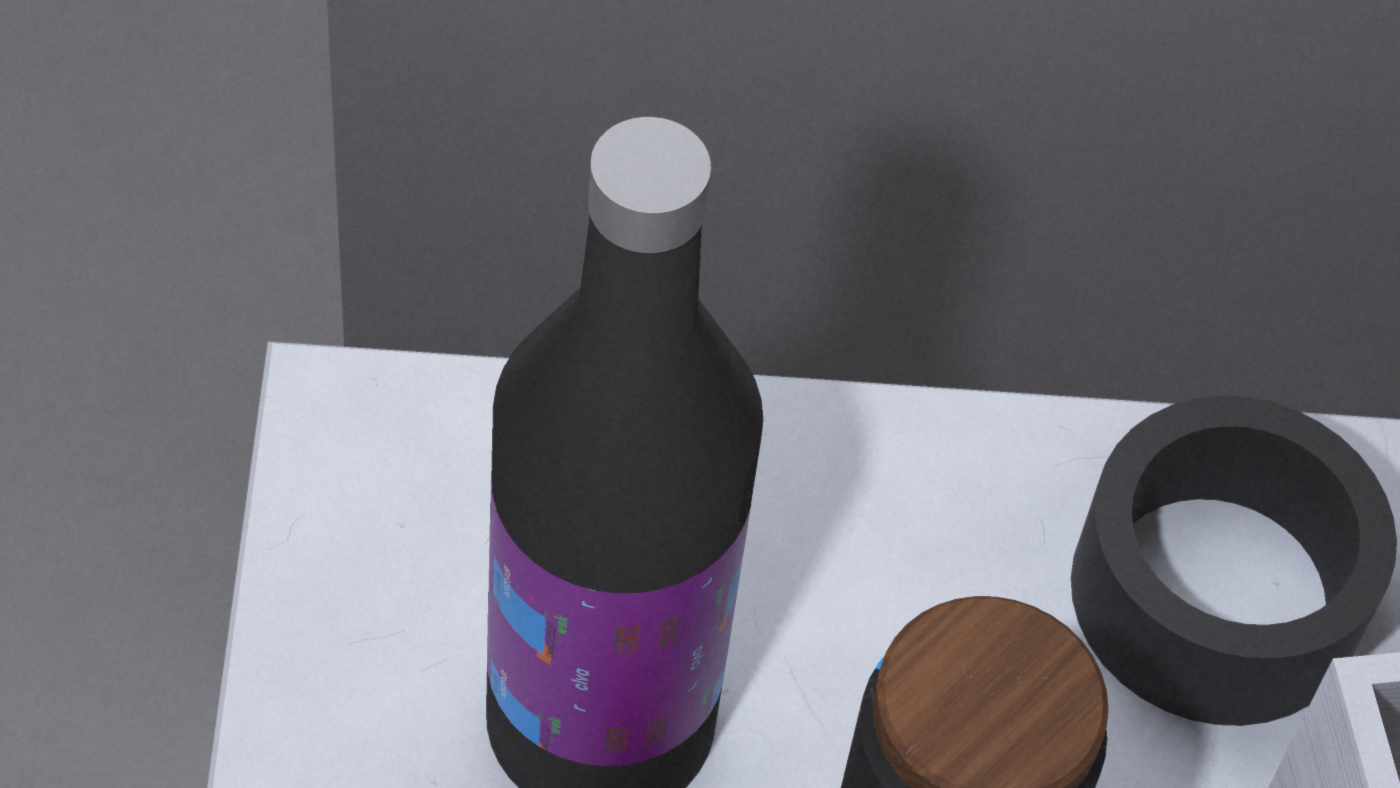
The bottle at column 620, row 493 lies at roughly 84.9 centimeters from the camera.
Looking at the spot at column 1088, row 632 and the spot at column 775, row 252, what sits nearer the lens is the spot at column 1088, row 632.
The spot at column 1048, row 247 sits 148.6 centimeters from the camera.
